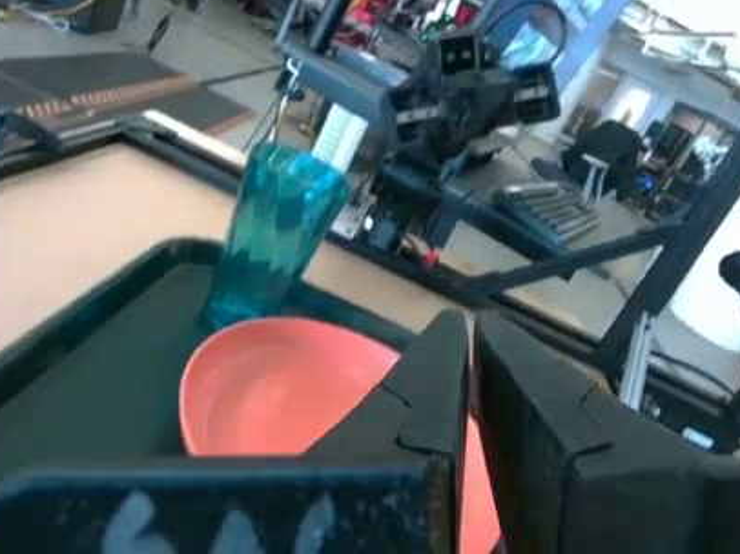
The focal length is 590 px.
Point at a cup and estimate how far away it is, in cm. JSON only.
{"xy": [292, 195], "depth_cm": 48.9}
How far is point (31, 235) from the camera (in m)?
0.559
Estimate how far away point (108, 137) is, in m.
0.817
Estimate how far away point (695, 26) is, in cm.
479.6
